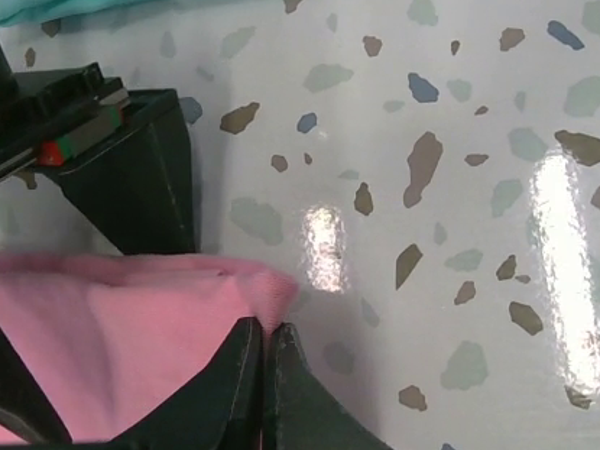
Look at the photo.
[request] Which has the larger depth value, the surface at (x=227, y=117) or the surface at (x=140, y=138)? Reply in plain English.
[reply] As for the surface at (x=227, y=117) and the surface at (x=140, y=138), the farther away is the surface at (x=227, y=117).
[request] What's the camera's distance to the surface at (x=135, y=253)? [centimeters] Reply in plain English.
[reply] From the viewpoint of this photo, the surface at (x=135, y=253) is 22.8 centimeters away.
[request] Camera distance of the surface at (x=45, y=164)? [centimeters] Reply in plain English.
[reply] The distance from the camera to the surface at (x=45, y=164) is 17.0 centimeters.
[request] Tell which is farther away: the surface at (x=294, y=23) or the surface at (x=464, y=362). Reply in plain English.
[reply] Ranking the surface at (x=294, y=23) and the surface at (x=464, y=362) by depth, the farther comes out as the surface at (x=294, y=23).
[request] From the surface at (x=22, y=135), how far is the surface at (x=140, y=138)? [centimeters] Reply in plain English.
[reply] The surface at (x=22, y=135) and the surface at (x=140, y=138) are 4.5 centimeters apart.
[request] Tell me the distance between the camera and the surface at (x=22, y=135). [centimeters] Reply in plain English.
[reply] Judging by eye, the surface at (x=22, y=135) is 15.9 centimeters from the camera.
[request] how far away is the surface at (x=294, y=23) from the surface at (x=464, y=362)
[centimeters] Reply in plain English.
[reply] The real-world distance between the surface at (x=464, y=362) and the surface at (x=294, y=23) is approximately 16.0 centimeters.
